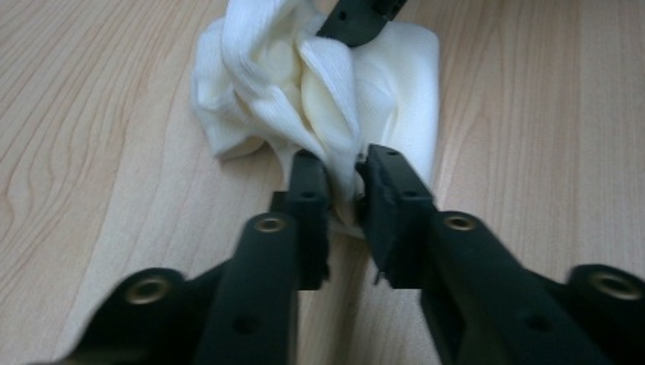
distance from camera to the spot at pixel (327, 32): 99 millimetres.
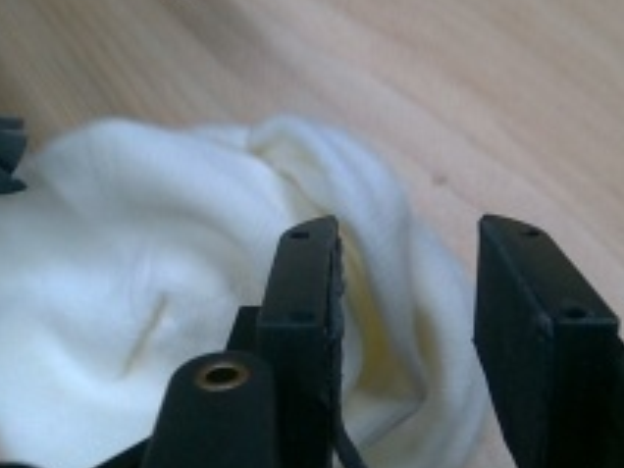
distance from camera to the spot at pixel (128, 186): 97 millimetres.
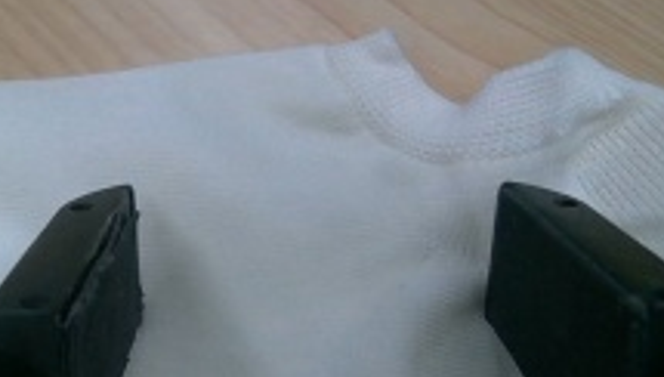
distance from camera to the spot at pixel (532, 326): 84 millimetres.
